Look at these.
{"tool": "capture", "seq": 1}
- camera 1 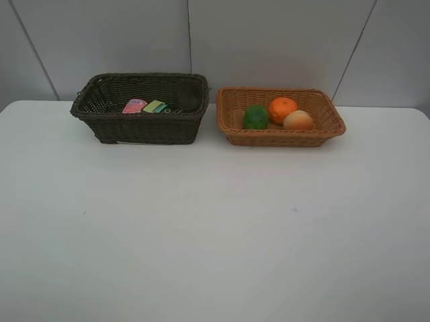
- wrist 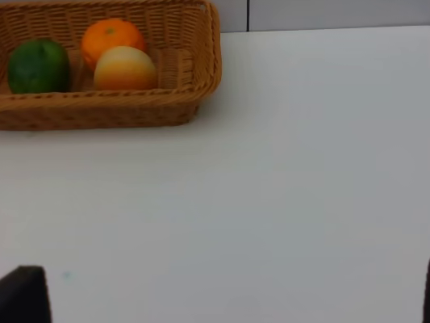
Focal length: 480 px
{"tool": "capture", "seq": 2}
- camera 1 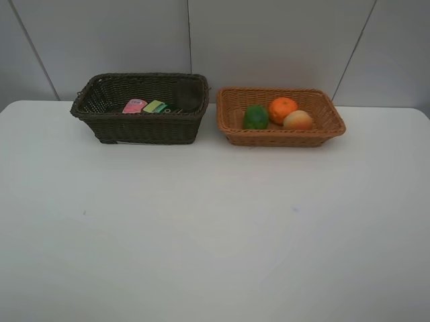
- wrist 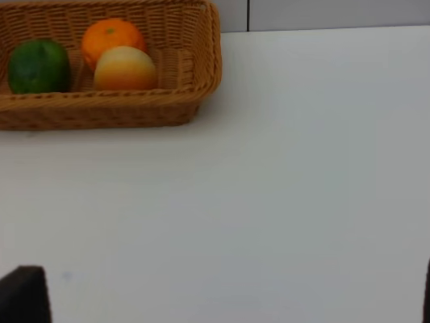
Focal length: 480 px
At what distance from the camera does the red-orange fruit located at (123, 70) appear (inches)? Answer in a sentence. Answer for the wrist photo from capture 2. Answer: The red-orange fruit located at (123, 70) appears at a camera distance of 19.8 inches.
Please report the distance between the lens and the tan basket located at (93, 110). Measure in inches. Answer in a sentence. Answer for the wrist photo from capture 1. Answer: The z-distance from the camera to the tan basket located at (93, 110) is 20.0 inches.
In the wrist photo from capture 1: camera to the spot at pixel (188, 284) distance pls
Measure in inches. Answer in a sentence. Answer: Relative to the camera, the spot at pixel (188, 284) sits at a depth of 16.5 inches.
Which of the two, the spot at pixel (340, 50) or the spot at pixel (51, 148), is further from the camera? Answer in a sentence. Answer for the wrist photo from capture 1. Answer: Comparing the spot at pixel (340, 50) with the spot at pixel (51, 148), the object at greater depth is the spot at pixel (340, 50).
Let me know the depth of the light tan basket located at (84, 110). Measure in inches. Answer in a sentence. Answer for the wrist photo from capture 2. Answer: Measured from the camera, the light tan basket located at (84, 110) is 20.1 inches away.
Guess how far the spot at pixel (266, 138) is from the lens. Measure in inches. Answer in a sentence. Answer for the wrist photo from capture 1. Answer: The spot at pixel (266, 138) is at a depth of 21.1 inches.
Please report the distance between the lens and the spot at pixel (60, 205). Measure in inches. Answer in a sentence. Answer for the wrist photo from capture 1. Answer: The spot at pixel (60, 205) lies at roughly 19.1 inches from the camera.
